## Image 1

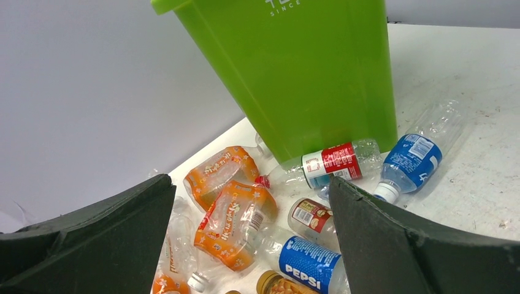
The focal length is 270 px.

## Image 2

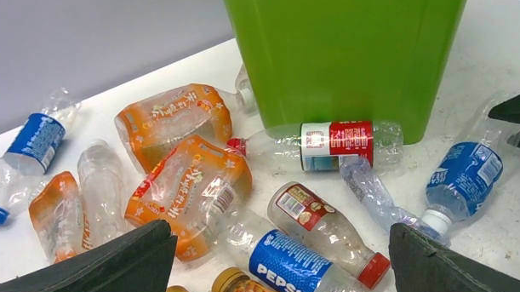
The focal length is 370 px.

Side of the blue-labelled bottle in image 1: right.
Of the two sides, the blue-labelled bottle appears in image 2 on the left.
